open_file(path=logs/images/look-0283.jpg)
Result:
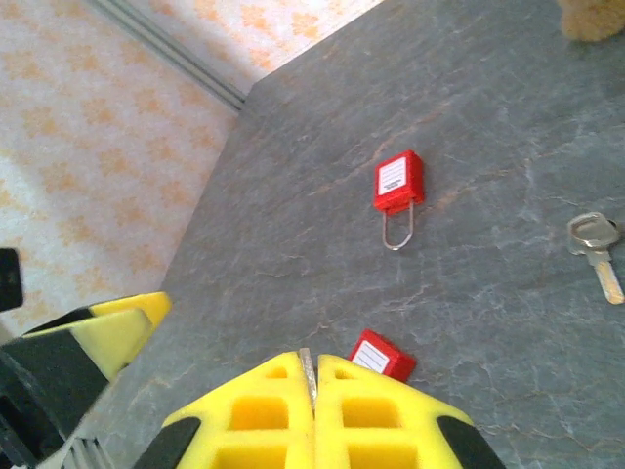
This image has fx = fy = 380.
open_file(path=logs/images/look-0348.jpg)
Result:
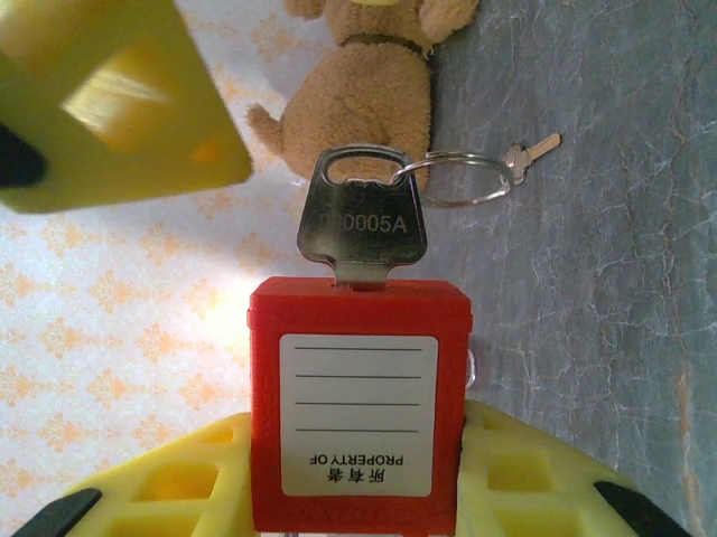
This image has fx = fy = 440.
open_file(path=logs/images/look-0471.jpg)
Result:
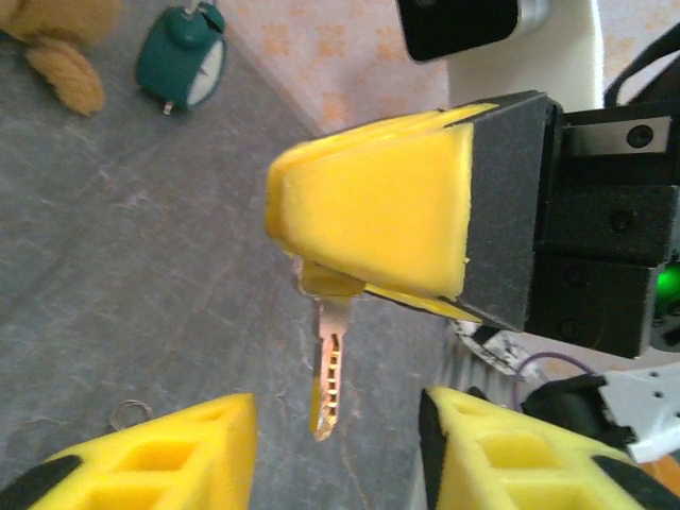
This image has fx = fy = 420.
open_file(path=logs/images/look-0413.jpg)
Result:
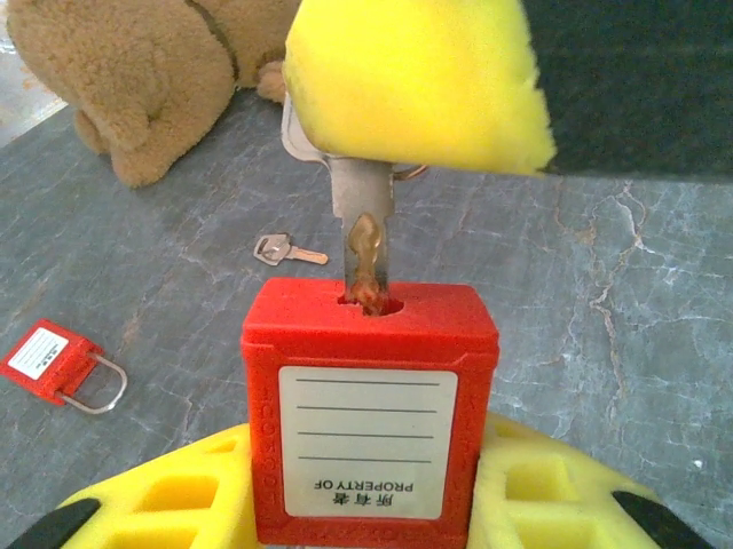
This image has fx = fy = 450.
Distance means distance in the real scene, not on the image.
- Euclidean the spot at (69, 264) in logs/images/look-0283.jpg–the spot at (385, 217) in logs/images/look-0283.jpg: 59.2 cm
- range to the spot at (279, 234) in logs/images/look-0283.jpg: 45.7 cm
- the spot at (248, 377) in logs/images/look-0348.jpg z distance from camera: 65.7 cm
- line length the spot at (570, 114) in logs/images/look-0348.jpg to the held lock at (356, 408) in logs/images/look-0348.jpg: 20.6 cm
